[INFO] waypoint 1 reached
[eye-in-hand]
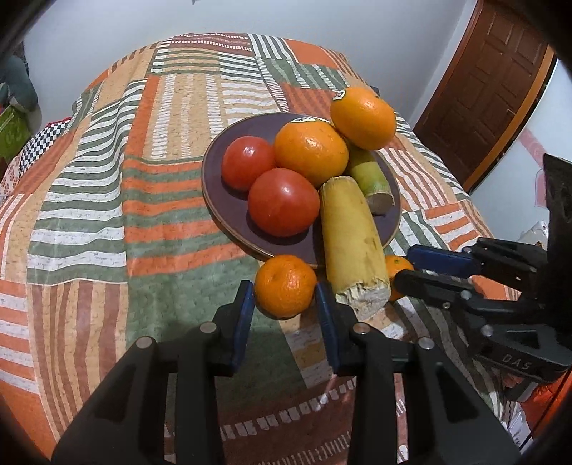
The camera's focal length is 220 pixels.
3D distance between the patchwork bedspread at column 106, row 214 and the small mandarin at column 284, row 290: 17 cm
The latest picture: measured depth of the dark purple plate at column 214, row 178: 17 cm
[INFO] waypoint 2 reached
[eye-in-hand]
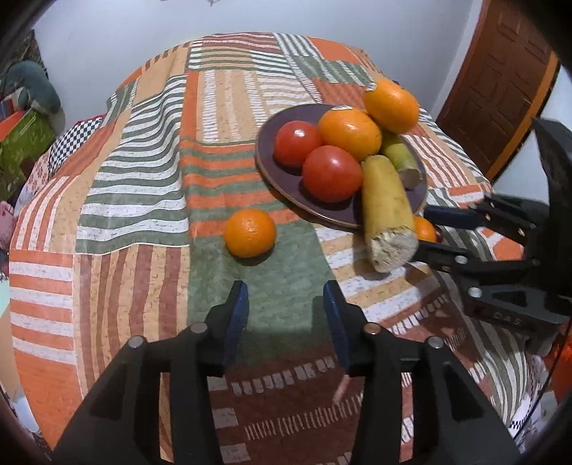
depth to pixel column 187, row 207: 17 cm
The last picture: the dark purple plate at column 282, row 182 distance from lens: 19 cm
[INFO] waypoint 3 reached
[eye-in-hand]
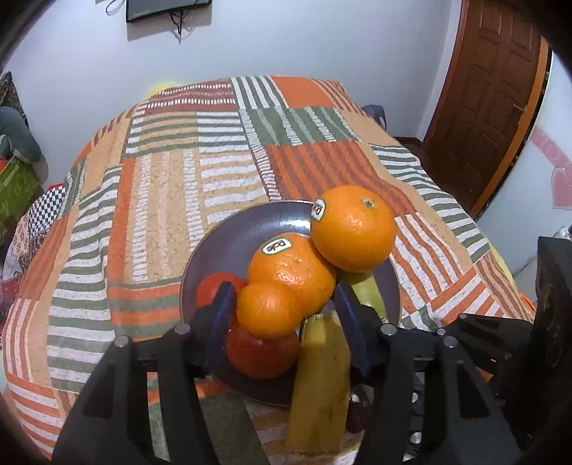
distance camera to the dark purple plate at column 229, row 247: 20 cm
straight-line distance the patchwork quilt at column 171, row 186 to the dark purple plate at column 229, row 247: 12 cm
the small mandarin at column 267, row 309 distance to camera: 12 cm
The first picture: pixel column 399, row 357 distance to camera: 6 cm
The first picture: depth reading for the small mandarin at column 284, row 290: 12 cm
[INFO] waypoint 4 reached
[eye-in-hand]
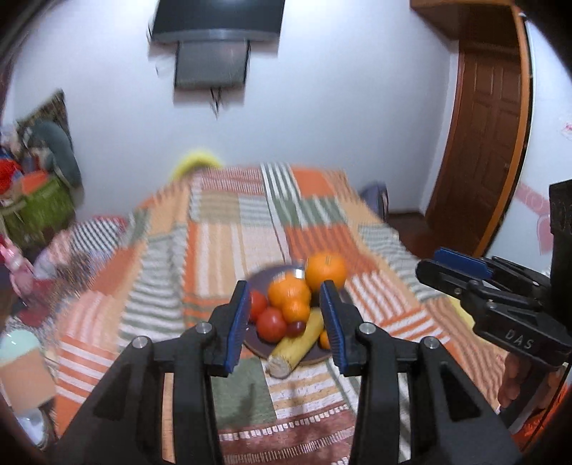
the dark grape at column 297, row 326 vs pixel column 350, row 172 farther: pixel column 350, row 172
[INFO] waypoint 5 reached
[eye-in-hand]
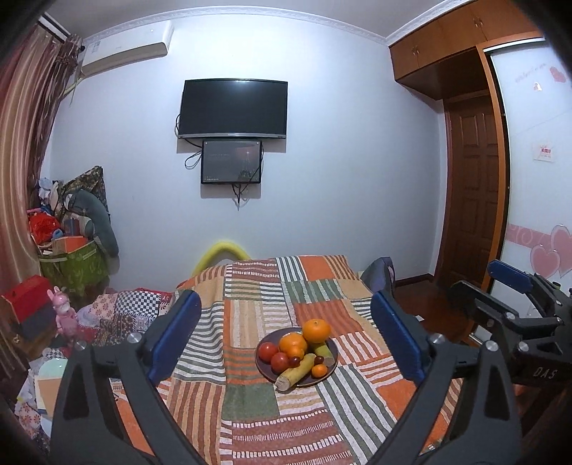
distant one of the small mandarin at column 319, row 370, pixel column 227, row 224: pixel column 227, row 224
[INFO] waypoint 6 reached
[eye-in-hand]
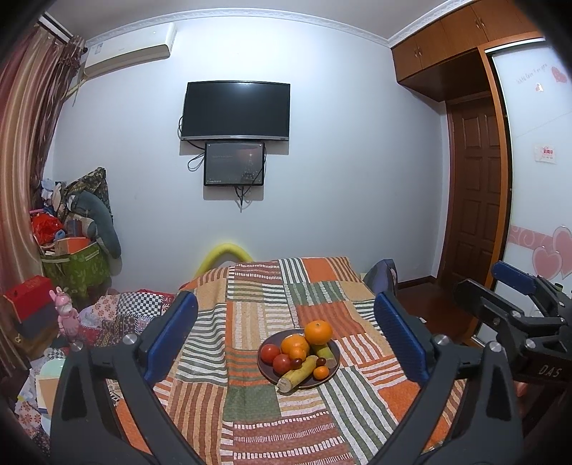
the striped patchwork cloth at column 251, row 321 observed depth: 59 cm
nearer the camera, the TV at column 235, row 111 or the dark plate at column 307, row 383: the dark plate
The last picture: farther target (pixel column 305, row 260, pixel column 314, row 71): pixel column 314, row 71
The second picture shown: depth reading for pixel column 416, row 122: 18 cm
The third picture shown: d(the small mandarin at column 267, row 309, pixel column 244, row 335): 3 cm
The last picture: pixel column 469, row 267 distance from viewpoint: 154 cm
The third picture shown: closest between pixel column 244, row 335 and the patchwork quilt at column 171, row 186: pixel column 244, row 335
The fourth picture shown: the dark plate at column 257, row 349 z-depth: 27 cm
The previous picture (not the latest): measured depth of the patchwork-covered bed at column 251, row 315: 61 cm
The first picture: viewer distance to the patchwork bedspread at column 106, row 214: 15 cm
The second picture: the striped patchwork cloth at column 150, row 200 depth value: 18 cm
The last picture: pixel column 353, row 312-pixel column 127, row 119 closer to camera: pixel column 353, row 312
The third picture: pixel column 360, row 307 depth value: 9 cm
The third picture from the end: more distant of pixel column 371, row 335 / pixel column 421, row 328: pixel column 421, row 328
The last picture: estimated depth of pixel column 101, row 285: 122 cm
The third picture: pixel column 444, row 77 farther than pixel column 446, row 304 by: 101 cm
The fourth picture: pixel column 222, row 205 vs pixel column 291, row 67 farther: pixel column 291, row 67
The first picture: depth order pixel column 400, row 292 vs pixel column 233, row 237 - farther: pixel column 233, row 237
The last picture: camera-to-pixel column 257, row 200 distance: 150 cm
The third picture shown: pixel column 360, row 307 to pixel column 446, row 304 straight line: 17 cm
